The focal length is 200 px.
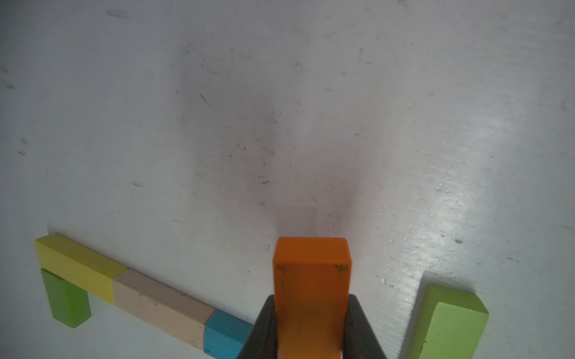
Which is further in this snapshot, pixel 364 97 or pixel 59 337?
pixel 59 337

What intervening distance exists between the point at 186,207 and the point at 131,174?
46mm

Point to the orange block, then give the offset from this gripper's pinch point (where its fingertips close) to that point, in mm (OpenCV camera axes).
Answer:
(311, 295), offset (1, -13, -22)

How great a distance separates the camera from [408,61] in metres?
0.083

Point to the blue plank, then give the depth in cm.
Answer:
(227, 332), 14.3 cm

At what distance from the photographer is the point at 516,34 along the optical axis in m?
0.073

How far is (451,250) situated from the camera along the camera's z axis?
3.93 inches

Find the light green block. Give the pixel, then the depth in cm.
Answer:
(448, 319), 9.9 cm

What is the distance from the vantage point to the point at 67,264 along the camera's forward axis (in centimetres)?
16.6

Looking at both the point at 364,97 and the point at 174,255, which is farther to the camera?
the point at 174,255

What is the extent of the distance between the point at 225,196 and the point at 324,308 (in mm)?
82

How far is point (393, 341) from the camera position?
0.124 metres

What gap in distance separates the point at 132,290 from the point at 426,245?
0.673ft

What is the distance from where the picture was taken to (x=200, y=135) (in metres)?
0.118

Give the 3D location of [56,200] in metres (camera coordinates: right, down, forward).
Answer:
(-0.200, 0.013, 0.168)

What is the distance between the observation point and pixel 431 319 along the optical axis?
0.102m

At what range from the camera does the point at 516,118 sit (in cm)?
8.0

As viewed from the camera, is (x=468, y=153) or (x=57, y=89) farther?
(x=57, y=89)

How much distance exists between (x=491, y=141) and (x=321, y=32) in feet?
0.276

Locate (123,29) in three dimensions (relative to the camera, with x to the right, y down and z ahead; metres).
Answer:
(-0.096, -0.080, 0.112)
